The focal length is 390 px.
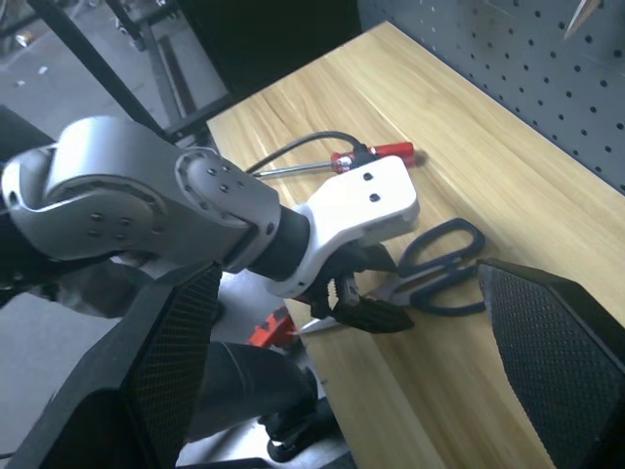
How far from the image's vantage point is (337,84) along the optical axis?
19.72 inches

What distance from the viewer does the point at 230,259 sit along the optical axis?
0.734 feet

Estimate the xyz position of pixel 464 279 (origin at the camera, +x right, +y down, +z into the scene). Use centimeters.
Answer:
(12.8, 3.8, 31.4)

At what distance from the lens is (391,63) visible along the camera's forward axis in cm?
49.2

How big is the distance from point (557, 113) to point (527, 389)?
33.6 centimetres

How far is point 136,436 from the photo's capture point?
0.203 ft

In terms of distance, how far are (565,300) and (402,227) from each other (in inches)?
6.35

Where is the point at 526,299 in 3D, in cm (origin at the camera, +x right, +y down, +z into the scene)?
(4.6, 1.4, 8.1)

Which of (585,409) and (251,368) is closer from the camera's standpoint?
(585,409)

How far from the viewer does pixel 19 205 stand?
0.540 feet

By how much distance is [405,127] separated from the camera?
1.390ft

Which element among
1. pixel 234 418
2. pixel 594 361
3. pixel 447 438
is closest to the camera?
pixel 594 361

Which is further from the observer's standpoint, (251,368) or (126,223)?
(251,368)

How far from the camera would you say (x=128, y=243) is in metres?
0.188

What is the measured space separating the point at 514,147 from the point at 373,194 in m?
0.227

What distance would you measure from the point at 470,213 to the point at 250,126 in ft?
0.984

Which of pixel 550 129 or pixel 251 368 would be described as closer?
pixel 550 129

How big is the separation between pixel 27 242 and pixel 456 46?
44.1 cm

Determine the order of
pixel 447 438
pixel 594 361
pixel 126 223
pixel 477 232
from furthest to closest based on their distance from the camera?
1. pixel 477 232
2. pixel 447 438
3. pixel 126 223
4. pixel 594 361

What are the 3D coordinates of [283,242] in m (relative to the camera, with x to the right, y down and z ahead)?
(-0.014, 0.005, 0.226)

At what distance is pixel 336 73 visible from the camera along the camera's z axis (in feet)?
1.688

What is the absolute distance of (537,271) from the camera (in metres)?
0.085

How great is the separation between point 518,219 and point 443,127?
0.134 metres
